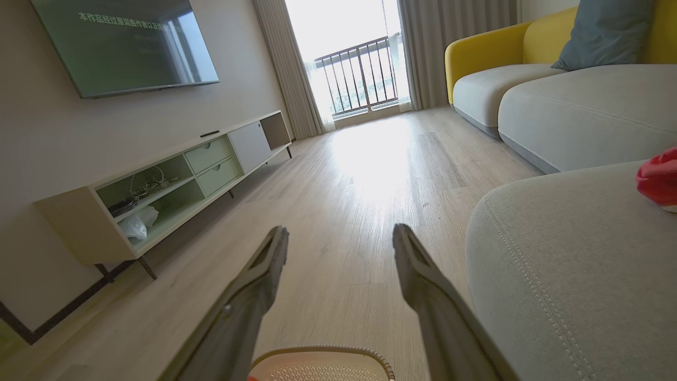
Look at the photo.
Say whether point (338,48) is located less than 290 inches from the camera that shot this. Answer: yes
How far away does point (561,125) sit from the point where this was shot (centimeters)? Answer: approx. 86.2 centimeters
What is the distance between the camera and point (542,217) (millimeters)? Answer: approx. 356 millimeters
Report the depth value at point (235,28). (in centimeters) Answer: approx. 261.4 centimeters
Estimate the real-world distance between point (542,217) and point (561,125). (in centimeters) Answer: approx. 73.8 centimeters
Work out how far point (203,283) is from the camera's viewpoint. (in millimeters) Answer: approx. 1080 millimeters
